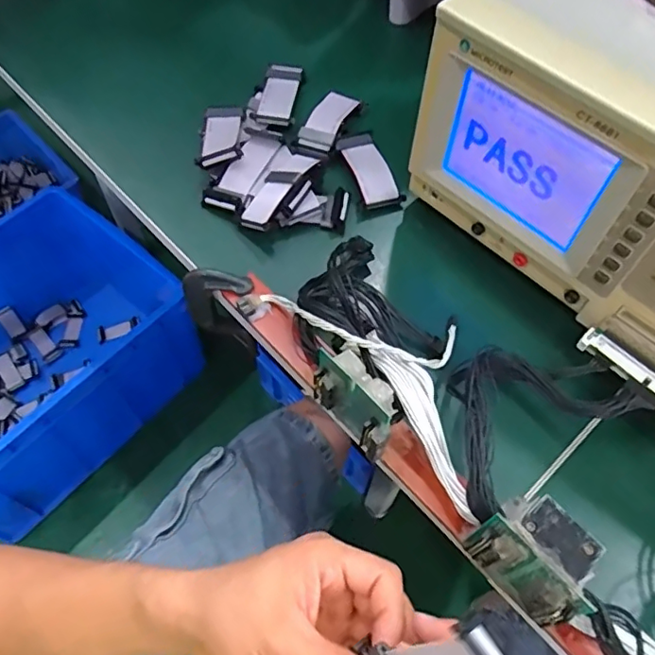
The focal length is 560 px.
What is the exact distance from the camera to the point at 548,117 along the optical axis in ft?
1.157

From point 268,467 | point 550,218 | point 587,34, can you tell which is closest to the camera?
point 587,34

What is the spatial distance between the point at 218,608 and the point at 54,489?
35.21 inches

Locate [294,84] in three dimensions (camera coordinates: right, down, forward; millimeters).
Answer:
(-35, -254, 581)

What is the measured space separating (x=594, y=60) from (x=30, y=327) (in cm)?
132.0

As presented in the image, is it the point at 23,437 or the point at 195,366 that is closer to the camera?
the point at 23,437

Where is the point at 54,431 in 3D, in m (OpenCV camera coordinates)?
(-0.477, 0.182, 0.970)

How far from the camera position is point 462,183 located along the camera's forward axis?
0.448 metres

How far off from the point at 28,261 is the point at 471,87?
117.5 cm

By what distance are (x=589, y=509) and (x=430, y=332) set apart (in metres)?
0.167

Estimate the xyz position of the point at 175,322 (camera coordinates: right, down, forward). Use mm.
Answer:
(-290, -9, 1057)

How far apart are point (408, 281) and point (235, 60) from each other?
2.025ft

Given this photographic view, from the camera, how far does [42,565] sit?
35.7cm

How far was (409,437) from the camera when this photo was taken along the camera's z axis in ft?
1.303

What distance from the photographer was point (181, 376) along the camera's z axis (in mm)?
1172

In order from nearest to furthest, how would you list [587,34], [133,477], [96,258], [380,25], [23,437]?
[587,34], [380,25], [23,437], [133,477], [96,258]

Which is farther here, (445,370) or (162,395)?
(162,395)

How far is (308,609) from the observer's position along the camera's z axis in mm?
300

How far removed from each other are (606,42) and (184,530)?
0.529 m

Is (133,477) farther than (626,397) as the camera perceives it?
Yes

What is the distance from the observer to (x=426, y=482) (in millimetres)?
385

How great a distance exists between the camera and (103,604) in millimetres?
326

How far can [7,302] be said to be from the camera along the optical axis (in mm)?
1288
